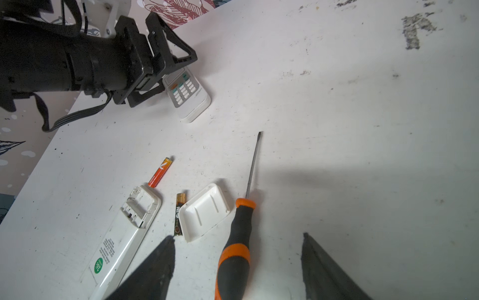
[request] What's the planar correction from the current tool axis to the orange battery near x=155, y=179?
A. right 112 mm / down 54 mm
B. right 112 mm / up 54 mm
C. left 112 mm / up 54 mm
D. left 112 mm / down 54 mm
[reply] D
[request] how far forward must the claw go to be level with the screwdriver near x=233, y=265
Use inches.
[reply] 0.7 in
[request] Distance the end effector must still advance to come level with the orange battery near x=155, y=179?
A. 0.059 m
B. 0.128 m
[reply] B
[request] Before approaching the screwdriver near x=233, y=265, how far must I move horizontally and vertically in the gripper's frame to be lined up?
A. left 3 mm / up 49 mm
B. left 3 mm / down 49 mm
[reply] B
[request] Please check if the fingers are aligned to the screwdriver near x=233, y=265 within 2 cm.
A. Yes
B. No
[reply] B
